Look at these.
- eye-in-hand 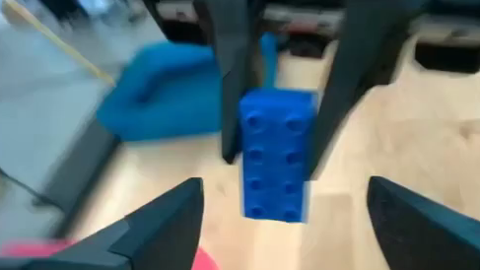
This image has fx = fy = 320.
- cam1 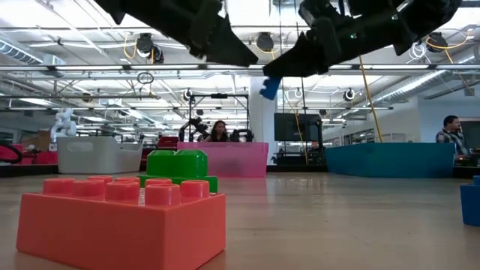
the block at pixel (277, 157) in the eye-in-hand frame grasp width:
29 millimeters
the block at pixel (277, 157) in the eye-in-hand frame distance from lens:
145 millimeters
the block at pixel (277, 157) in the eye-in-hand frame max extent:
62 millimeters
